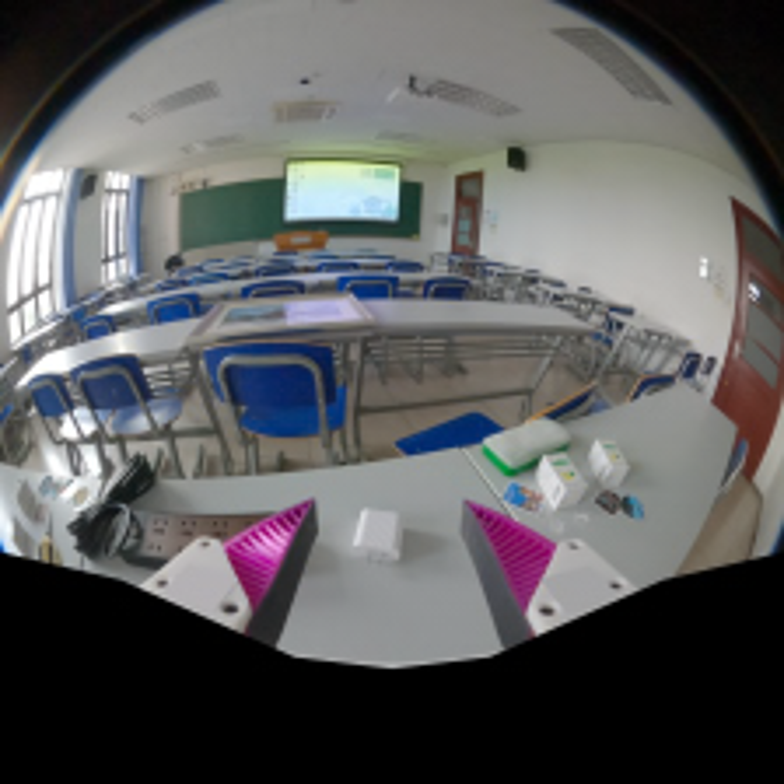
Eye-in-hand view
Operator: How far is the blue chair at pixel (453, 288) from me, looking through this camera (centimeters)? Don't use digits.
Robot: one hundred ninety-four centimetres
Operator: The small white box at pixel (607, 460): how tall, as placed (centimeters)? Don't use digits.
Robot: five centimetres
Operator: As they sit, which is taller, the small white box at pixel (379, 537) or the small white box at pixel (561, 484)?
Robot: the small white box at pixel (561, 484)
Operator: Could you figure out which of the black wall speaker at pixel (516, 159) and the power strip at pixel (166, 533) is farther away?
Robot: the black wall speaker
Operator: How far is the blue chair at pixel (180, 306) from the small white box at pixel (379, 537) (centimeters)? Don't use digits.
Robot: one hundred eighty-six centimetres
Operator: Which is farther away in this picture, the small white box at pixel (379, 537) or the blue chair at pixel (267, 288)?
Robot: the blue chair
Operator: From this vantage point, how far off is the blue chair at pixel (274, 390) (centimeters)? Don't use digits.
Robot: eighty-one centimetres
